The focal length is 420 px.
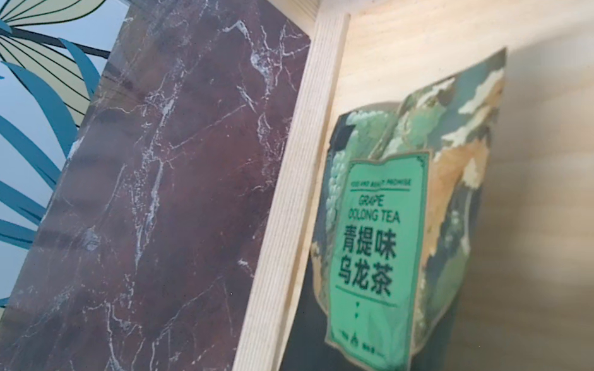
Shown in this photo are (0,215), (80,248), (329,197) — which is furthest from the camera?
(0,215)

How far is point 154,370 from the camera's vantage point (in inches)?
9.37

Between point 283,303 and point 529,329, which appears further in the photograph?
point 283,303

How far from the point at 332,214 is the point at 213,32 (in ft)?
0.804

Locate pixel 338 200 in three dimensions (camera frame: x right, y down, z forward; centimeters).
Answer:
(1.3, 0.4, 12.6)

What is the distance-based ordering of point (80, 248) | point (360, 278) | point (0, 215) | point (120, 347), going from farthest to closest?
point (0, 215), point (80, 248), point (120, 347), point (360, 278)

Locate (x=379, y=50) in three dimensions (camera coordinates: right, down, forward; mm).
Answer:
(32, -48, 157)

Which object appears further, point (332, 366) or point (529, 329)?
point (332, 366)

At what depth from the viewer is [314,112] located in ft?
0.561

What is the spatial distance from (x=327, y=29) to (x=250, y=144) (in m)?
0.082

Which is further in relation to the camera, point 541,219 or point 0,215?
point 0,215

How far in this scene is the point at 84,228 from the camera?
0.380 m

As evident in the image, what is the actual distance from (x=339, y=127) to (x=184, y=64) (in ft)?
0.785

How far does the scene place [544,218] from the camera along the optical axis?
0.093 m

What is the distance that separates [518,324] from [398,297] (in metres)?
0.028

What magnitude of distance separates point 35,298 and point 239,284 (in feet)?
0.888

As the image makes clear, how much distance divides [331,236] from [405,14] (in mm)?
85

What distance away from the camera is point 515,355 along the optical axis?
0.290ft

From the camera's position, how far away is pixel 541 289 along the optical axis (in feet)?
0.290

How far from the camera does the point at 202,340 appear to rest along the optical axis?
0.216 meters

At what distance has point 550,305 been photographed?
8.6 cm

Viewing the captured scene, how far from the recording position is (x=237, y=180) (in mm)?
241

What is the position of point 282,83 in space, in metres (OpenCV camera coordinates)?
(-0.006, -0.053, 0.240)
